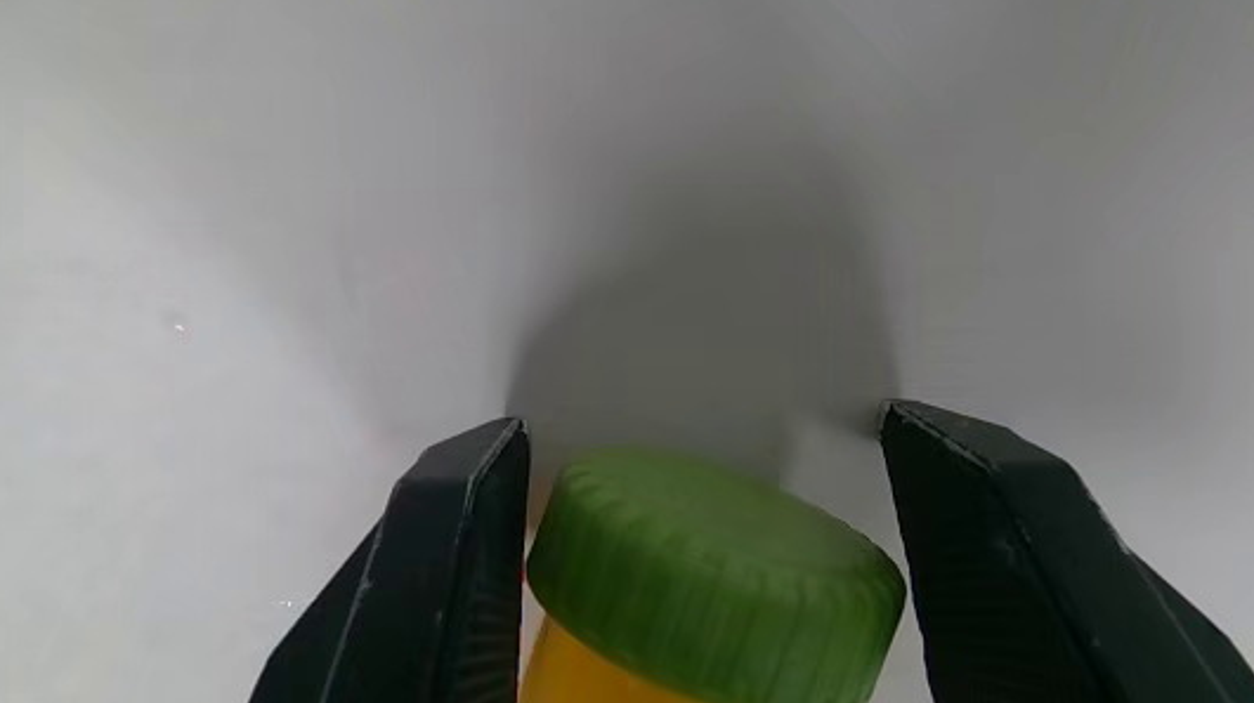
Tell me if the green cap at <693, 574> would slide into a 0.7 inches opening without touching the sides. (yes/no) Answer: no
